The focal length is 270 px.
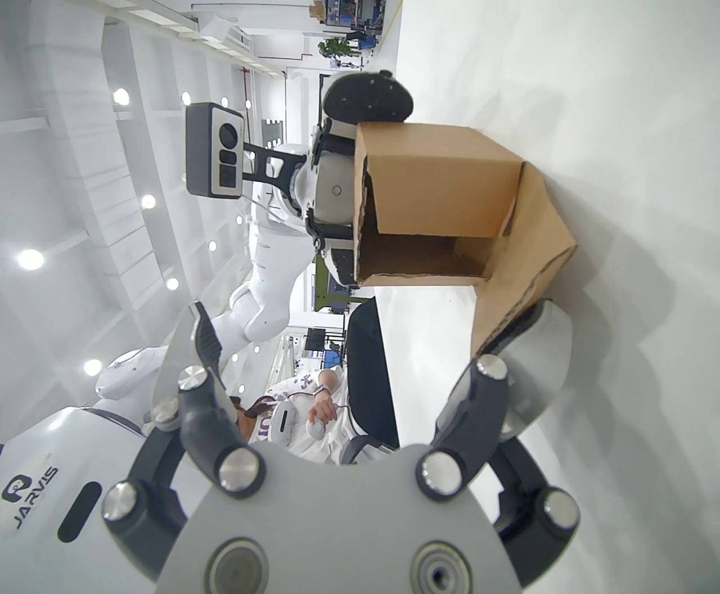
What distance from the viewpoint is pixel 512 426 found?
0.222ft

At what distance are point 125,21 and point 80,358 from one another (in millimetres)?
4696

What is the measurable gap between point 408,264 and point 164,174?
559.9 centimetres

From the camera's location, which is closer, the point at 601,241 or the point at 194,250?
the point at 601,241

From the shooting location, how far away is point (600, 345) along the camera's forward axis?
81 millimetres

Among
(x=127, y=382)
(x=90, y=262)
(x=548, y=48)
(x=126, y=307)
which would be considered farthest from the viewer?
(x=126, y=307)

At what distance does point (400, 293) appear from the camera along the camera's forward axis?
38.5 centimetres

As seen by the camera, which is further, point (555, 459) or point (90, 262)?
point (90, 262)

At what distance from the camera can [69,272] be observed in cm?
343.3

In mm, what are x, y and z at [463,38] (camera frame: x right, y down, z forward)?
(83, -181, 188)

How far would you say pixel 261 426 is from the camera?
957mm

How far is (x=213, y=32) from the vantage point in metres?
3.927

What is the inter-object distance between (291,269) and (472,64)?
359 millimetres

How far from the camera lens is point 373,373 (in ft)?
2.540

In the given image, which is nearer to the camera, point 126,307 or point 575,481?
point 575,481

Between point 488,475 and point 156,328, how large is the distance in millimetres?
5623

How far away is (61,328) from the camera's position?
3.335m

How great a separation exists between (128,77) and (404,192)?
222.12 inches

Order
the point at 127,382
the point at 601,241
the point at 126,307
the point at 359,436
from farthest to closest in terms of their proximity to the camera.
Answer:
the point at 126,307
the point at 359,436
the point at 127,382
the point at 601,241

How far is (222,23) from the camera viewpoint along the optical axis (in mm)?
3947

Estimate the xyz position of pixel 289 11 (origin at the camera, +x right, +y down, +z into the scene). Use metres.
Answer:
(-0.993, -4.254, 3.960)

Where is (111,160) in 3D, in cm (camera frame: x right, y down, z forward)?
(-356.2, -178.6, 371.8)

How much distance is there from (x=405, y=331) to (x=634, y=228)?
0.972ft
